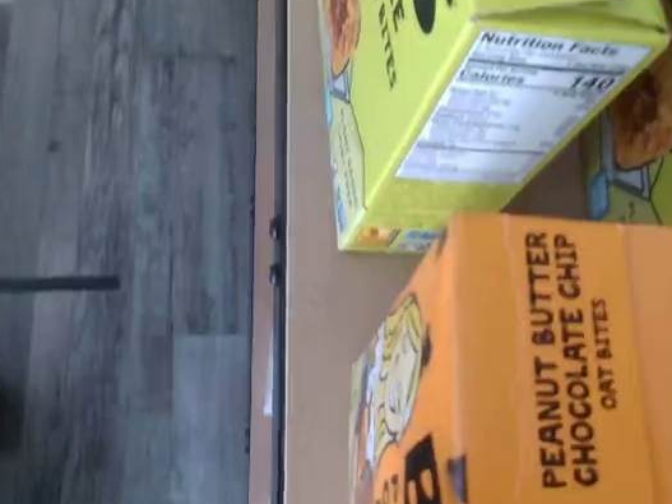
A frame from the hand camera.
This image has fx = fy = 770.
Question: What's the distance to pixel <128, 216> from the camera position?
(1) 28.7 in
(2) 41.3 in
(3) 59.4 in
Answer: (2)

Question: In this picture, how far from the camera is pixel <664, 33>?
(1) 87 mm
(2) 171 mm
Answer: (2)

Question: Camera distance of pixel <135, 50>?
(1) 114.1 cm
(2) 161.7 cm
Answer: (1)

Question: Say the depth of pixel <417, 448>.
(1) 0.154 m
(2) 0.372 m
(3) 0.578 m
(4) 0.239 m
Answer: (1)

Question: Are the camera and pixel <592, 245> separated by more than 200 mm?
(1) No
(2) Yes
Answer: (1)

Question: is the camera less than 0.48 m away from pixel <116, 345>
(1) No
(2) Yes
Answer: (1)

